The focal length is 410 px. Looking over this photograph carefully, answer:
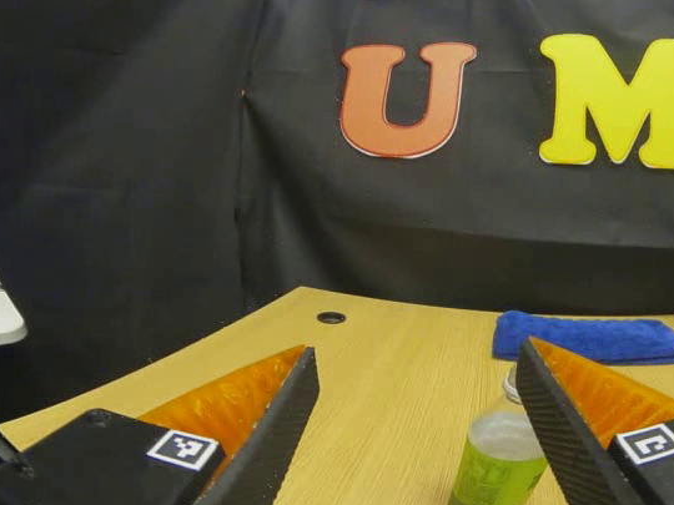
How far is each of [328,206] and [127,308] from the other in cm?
51.2

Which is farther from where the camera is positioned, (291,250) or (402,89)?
(291,250)

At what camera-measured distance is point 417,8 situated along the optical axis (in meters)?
0.684

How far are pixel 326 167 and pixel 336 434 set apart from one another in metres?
0.603

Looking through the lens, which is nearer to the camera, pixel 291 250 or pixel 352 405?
pixel 352 405

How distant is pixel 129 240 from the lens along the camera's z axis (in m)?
0.760

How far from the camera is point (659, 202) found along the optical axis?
52.4 centimetres

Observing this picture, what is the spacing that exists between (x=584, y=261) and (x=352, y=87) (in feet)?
2.014

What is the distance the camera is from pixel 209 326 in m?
0.923

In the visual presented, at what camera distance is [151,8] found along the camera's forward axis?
2.138ft

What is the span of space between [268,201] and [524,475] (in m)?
0.831

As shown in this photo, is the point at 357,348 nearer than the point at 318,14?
Yes

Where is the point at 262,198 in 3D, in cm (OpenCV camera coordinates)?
(-17.5, -13.6, 91.4)

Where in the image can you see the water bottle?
(497, 468)

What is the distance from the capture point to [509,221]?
662mm

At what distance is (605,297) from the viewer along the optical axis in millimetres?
615

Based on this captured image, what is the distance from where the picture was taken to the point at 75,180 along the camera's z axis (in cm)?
65.4

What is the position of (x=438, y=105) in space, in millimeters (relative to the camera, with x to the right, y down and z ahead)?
(190, -318, 694)
